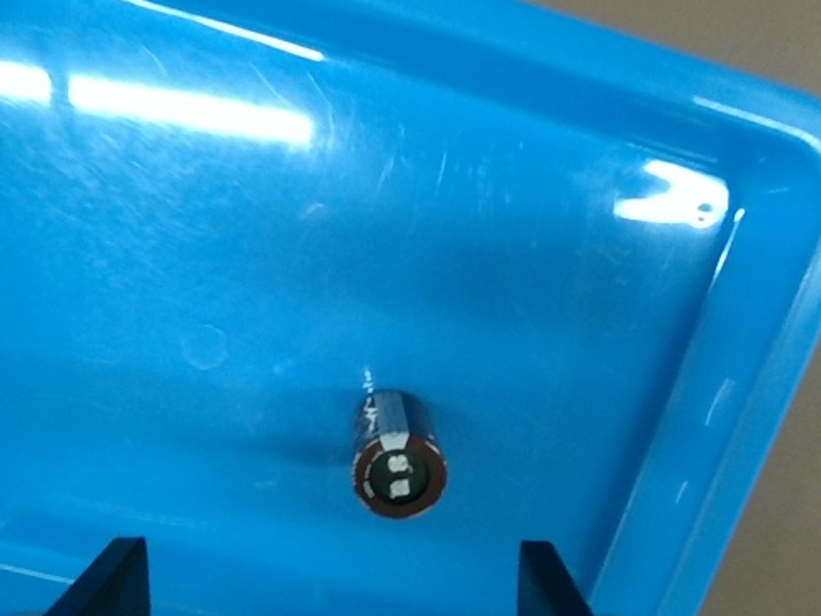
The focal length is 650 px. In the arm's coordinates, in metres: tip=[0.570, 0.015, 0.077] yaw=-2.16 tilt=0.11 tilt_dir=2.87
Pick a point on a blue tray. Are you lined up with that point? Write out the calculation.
Blue tray: at (180, 190)
Going straight down, the gripper lands at: (338, 458)
Offset right in the picture ≈ -0.051 m
Offset up in the picture ≈ 0.100 m
Picture right, in the arm's axes = (cos(yaw), sin(yaw)) = (cos(-2.16), sin(-2.16)) = (-0.556, -0.831)
Picture up, in the arm's axes = (-sin(yaw), cos(yaw)) = (0.831, -0.556)
Move = offset right × picture right + offset up × picture up = -0.051 × (-0.556, -0.831) + 0.100 × (0.831, -0.556) = (0.111, -0.013) m
Goal = tip + move = (0.570, 0.015) + (0.111, -0.013) = (0.681, 0.002) m
Length of the move = √(0.111² + (-0.013)²) = 0.112 m
Lined up (within 0.02 m)? 0.112 ≥ 0.02, so no
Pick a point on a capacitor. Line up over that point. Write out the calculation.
Capacitor: at (398, 465)
Going straight down, the gripper lands at: (338, 458)
Offset right in the picture ≈ 0.020 m
Offset up in the picture ≈ 0.013 m
Picture right, in the arm's axes = (cos(yaw), sin(yaw)) = (cos(-2.16), sin(-2.16)) = (-0.556, -0.831)
Picture up, in the arm's axes = (-sin(yaw), cos(yaw)) = (0.831, -0.556)
Move = offset right × picture right + offset up × picture up = 0.020 × (-0.556, -0.831) + 0.013 × (0.831, -0.556) = (0.000, -0.024) m
Goal = tip + move = (0.570, 0.015) + (0.000, -0.024) = (0.570, -0.009) m
Length of the move = √(0.000² + (-0.024)²) = 0.024 m
Already lined up (within 0.02 m)? 0.024 ≥ 0.02, so no
